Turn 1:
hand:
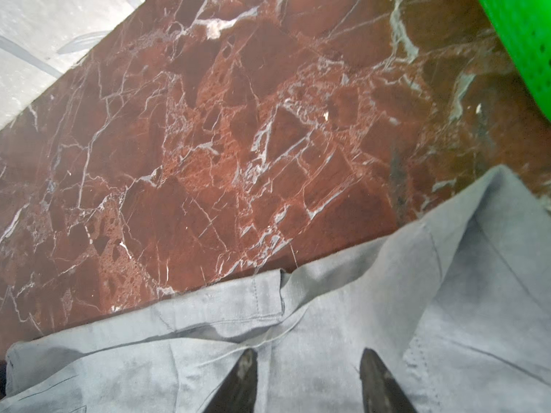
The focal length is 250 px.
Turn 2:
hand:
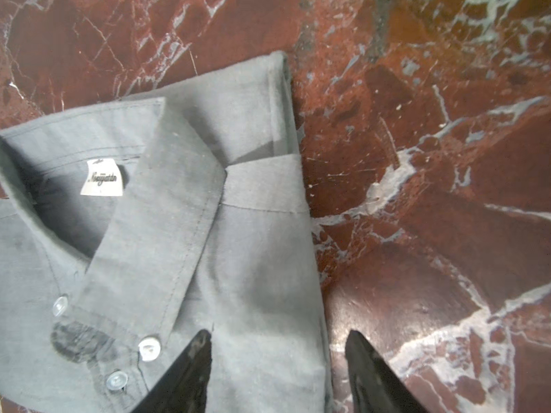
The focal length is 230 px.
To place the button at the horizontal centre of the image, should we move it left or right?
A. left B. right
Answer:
B
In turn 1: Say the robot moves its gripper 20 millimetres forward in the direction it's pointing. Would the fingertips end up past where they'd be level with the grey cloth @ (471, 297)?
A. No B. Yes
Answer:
A
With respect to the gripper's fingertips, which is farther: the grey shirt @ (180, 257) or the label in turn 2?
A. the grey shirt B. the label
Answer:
B
